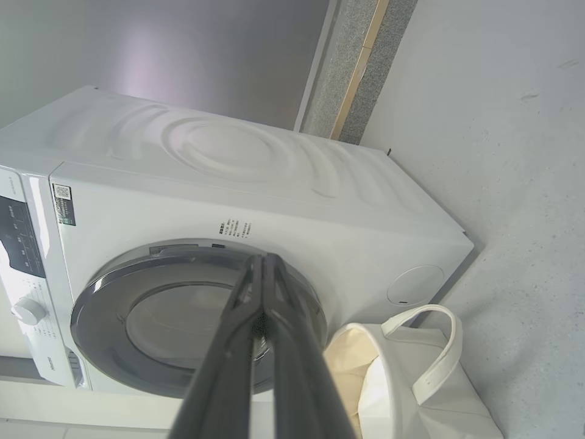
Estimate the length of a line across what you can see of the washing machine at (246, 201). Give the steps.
True span: about 92.0 cm
Edges: (5, 288), (383, 152)
Span in the image = sqrt((383 - 5)^2 + (288 - 152)^2) = 402 px
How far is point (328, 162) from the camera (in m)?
0.678
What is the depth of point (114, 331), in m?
0.583
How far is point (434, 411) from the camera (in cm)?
42.1
